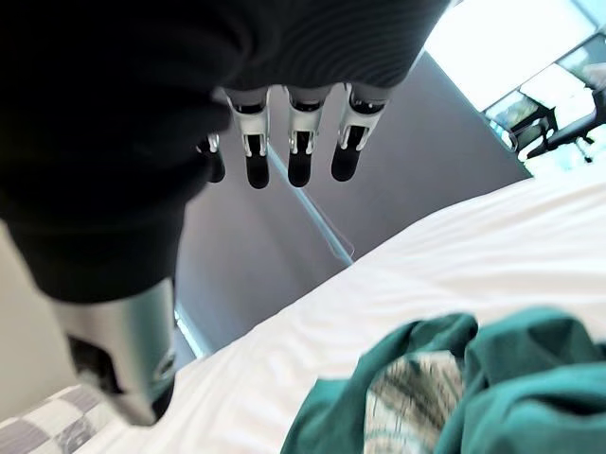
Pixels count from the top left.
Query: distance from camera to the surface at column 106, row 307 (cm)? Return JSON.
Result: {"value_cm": 6.3}
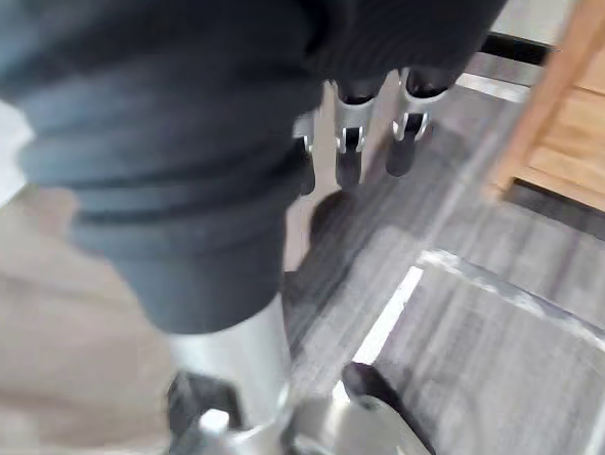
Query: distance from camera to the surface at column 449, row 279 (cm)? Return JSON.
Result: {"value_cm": 62.8}
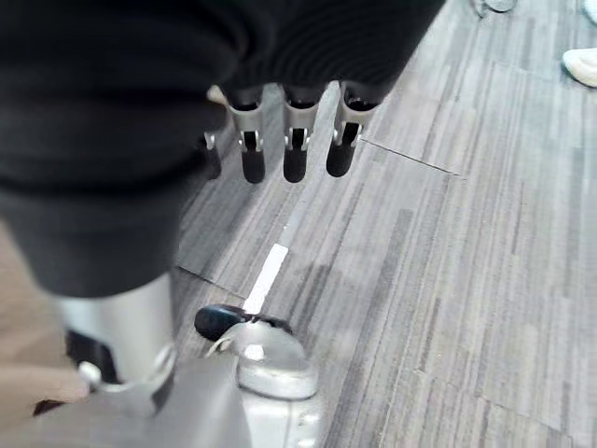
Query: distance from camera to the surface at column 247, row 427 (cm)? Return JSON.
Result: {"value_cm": 19.9}
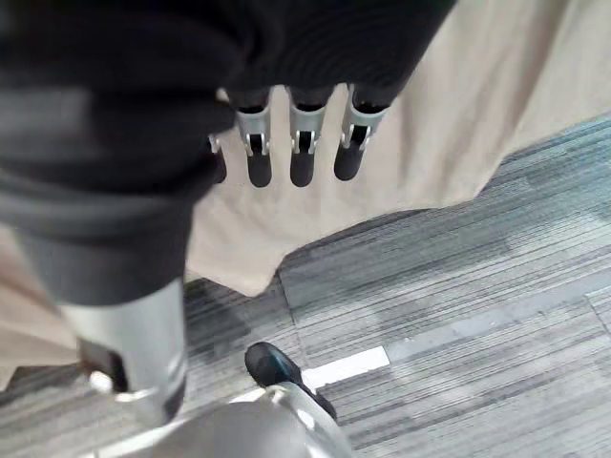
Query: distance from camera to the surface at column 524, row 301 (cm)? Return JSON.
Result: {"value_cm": 53.8}
